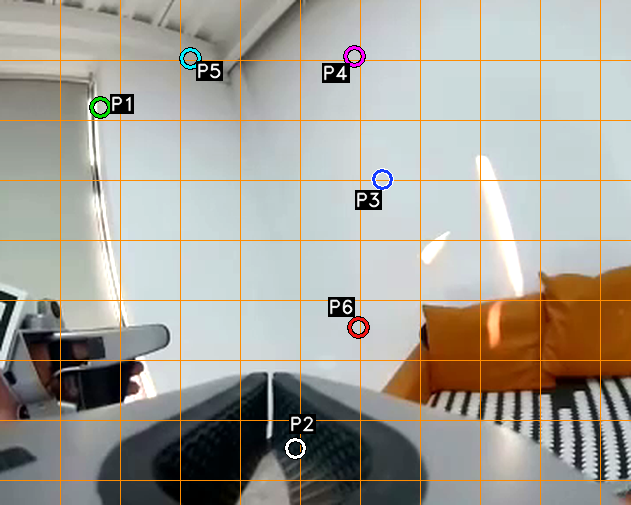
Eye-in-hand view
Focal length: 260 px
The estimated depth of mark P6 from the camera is 4.9 feet.
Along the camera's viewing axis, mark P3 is 4.3 feet out.
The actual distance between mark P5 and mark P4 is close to 3.8 feet.
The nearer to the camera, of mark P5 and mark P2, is mark P2.
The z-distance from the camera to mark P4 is 4.1 feet.
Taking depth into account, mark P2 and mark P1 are 5.6 feet apart.
